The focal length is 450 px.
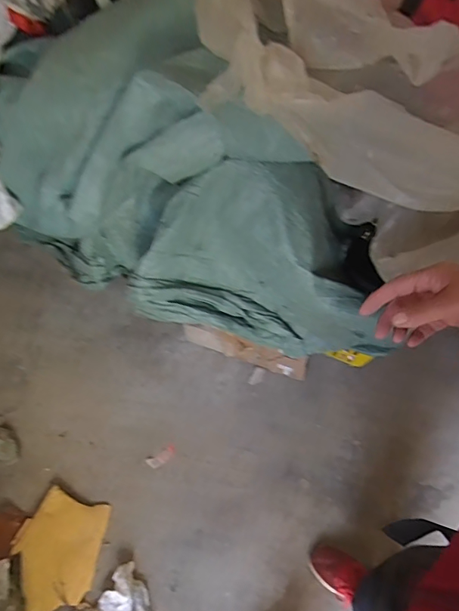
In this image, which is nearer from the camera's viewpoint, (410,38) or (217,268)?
(410,38)

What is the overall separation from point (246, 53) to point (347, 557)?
110.6cm

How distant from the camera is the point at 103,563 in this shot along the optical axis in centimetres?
106.5

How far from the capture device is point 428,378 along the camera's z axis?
4.376 feet

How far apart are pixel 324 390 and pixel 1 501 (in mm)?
964

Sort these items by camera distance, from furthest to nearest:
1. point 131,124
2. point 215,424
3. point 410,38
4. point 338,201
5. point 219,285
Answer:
point 215,424 → point 219,285 → point 338,201 → point 131,124 → point 410,38

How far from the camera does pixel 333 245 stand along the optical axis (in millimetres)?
749

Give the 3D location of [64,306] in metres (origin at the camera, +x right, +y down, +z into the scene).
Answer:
(-0.542, 0.018, 1.468)

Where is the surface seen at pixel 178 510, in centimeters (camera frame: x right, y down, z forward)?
(-13.7, 56.4, 114.4)

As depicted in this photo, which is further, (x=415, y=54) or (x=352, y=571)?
(x=352, y=571)

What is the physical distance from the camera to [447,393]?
1.33 m

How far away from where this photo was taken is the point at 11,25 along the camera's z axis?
881 millimetres

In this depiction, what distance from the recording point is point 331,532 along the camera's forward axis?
1118mm

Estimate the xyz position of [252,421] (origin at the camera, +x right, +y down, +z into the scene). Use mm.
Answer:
(67, 349, 1265)

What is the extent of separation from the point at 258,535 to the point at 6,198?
996 millimetres

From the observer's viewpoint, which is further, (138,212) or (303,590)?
(303,590)

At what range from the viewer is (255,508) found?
3.780 ft

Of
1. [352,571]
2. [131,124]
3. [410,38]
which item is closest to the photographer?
[410,38]

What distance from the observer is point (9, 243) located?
1.58 meters

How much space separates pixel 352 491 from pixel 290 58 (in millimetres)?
1042

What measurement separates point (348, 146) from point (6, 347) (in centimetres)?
120.6

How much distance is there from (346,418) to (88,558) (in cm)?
80.3

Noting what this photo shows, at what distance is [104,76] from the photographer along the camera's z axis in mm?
713
